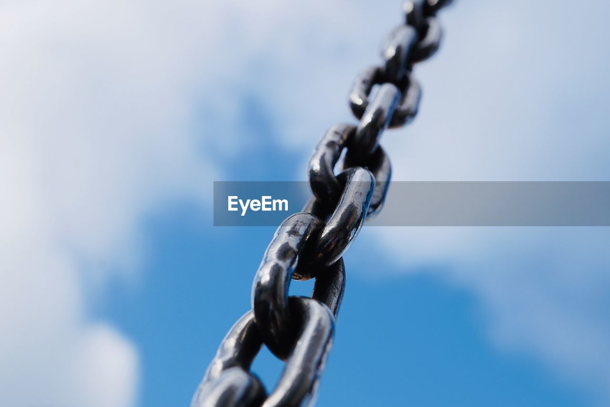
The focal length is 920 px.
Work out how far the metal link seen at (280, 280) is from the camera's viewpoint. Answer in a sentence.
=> Measured from the camera, the metal link seen at (280, 280) is 10.4in away.
